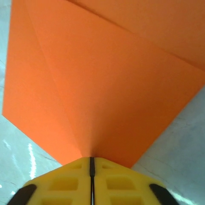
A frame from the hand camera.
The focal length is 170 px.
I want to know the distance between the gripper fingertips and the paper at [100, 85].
I'd put it at 5 cm.
